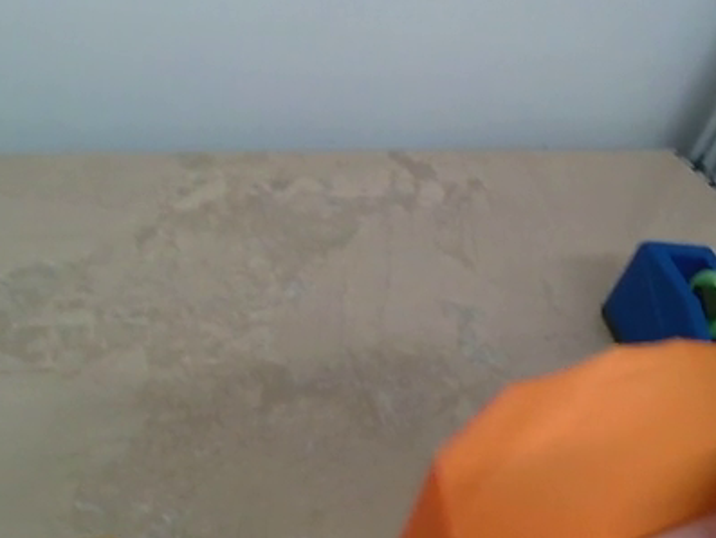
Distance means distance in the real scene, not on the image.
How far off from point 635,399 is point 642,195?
1.797ft

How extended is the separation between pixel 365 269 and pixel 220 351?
0.123m

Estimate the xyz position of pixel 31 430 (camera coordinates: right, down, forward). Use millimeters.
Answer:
(-151, 75, 336)

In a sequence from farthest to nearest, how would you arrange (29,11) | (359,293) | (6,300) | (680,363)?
(29,11) > (359,293) > (6,300) > (680,363)

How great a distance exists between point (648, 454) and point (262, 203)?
0.384 metres

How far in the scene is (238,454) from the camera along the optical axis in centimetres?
34.8

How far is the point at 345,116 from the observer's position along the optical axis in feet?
2.076

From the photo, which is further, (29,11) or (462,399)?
(29,11)

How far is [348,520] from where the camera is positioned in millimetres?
331

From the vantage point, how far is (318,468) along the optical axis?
0.350 metres

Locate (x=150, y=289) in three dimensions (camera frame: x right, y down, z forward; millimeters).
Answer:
(-120, 13, 422)

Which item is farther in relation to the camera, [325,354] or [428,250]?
[428,250]

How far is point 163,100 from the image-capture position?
0.561 m

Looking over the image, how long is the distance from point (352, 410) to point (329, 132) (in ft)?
1.062

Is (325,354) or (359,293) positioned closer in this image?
(325,354)

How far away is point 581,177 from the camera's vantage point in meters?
0.650

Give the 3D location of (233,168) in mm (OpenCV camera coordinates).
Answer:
(-91, -73, 535)

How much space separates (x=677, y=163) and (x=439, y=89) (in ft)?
0.916

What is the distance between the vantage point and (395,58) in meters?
0.614

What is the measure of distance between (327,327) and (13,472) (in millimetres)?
181

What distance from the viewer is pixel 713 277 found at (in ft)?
1.385

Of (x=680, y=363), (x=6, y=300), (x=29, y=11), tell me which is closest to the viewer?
(x=680, y=363)

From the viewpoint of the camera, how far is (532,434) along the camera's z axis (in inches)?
5.69
